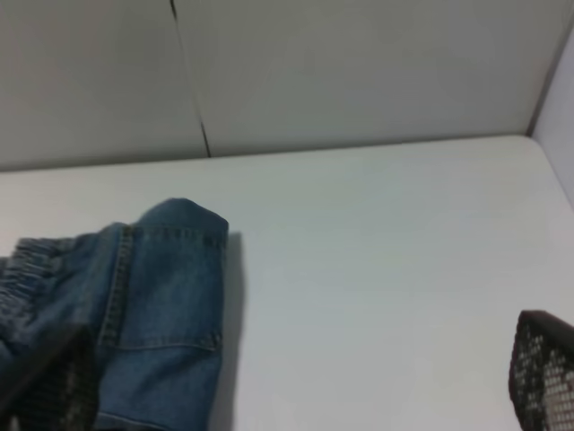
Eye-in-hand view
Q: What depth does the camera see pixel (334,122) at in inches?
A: 26.6 inches.
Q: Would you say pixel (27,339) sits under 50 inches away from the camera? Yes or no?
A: Yes.
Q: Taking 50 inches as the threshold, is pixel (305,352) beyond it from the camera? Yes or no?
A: No.
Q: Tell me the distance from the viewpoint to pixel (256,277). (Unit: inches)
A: 22.5 inches.
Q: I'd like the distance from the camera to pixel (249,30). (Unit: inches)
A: 22.5 inches.
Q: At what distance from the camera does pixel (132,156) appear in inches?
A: 27.6 inches.
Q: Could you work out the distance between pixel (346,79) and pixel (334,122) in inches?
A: 2.5 inches.
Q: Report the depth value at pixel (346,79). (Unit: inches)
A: 24.6 inches.
